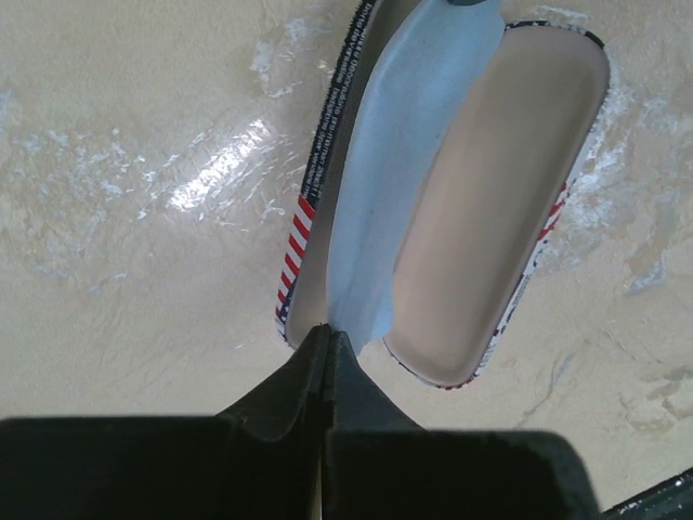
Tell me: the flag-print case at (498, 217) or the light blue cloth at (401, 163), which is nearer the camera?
the light blue cloth
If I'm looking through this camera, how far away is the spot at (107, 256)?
8.7 inches
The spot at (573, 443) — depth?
10.4 inches
